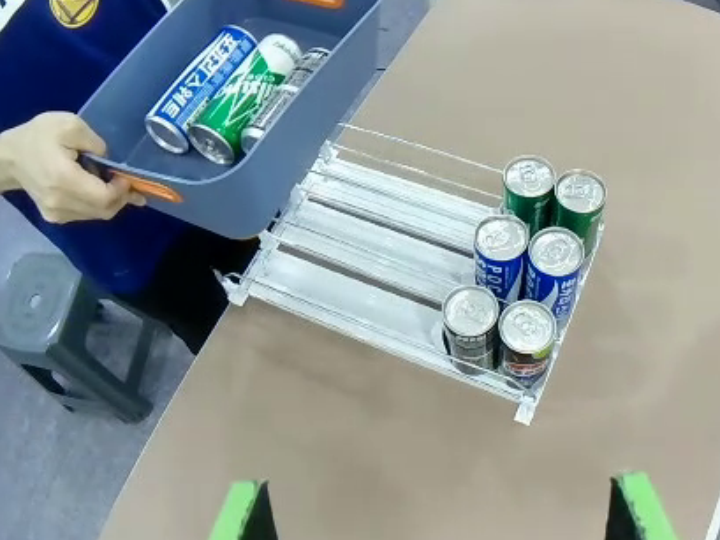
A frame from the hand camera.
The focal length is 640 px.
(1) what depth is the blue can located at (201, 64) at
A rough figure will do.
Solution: 22 inches
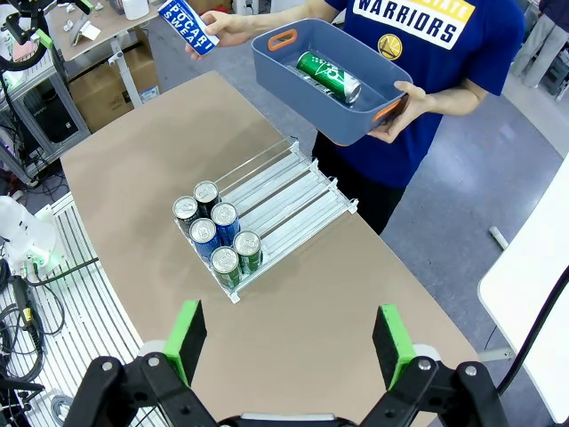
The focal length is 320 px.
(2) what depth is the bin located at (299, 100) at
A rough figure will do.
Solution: 22 inches
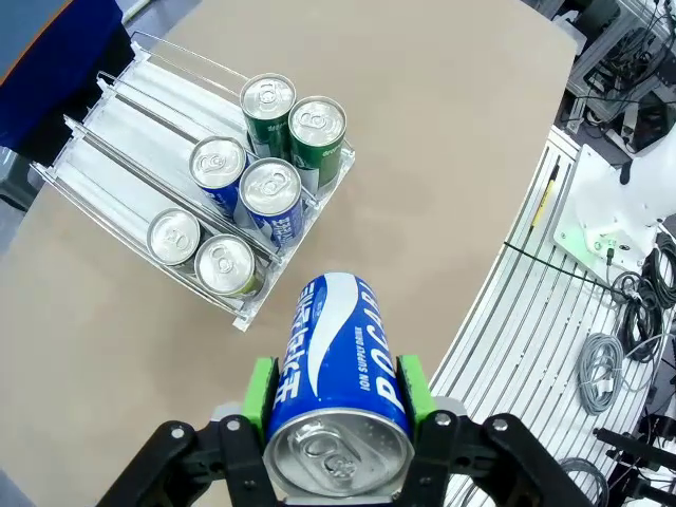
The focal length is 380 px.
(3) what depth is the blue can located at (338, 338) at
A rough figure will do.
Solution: 6 inches
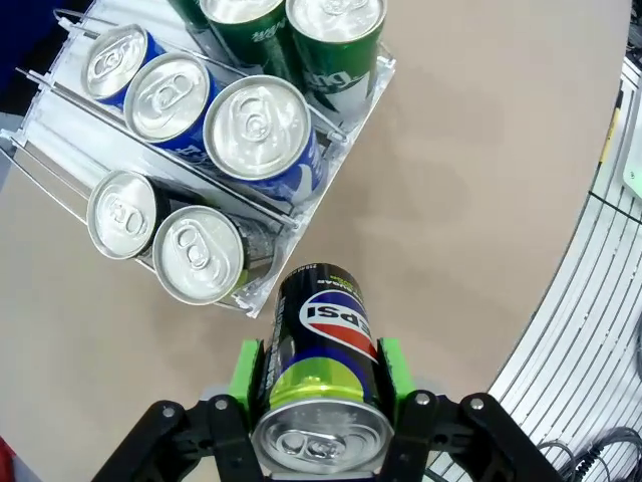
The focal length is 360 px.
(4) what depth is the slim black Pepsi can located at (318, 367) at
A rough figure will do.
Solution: 5 inches
